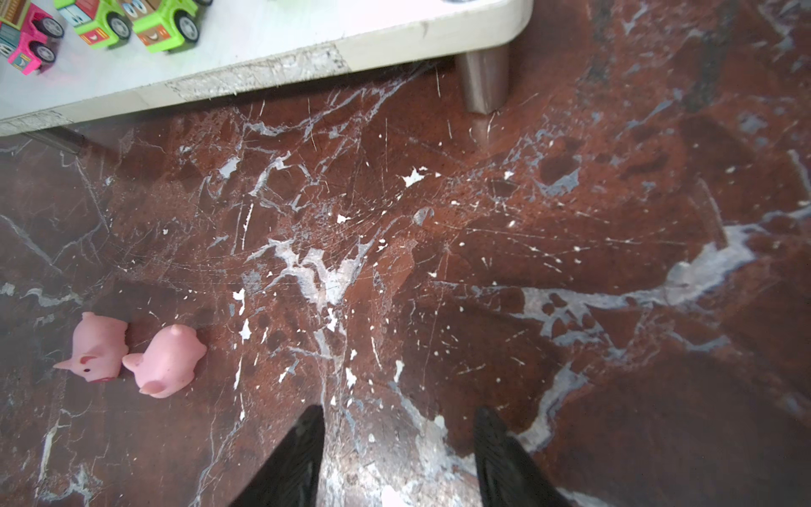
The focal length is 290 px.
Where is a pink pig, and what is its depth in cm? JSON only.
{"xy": [161, 368], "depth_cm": 17.6}
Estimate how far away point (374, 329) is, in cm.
15.6
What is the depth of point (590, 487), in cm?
11.1
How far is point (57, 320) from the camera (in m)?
0.274
